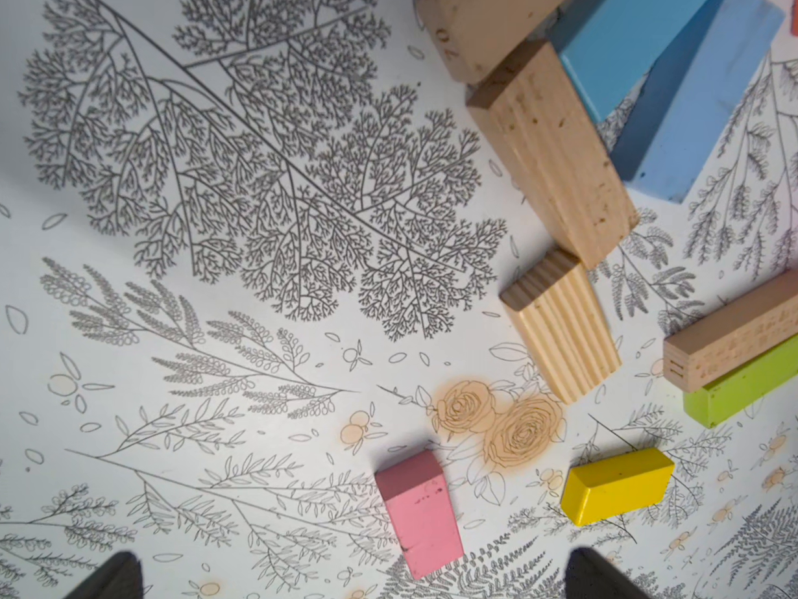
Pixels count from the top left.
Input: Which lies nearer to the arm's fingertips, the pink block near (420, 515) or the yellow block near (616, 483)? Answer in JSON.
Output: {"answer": "pink block"}
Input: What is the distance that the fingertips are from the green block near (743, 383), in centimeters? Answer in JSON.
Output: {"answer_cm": 23.7}
